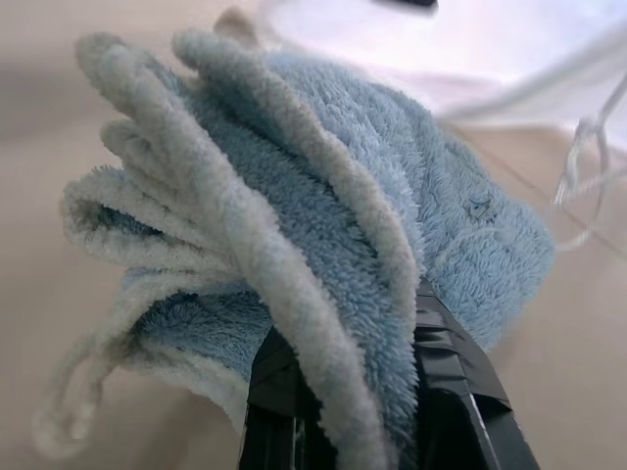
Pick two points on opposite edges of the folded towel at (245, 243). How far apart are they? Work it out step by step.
Physical size ≈ 12.1 cm
Edge pixels: (65, 224), (544, 275)
Apparent size = √((544 − 65)² + (275 − 224)²) = 482 px
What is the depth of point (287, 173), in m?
0.061
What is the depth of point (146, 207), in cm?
7.3
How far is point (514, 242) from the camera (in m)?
0.104
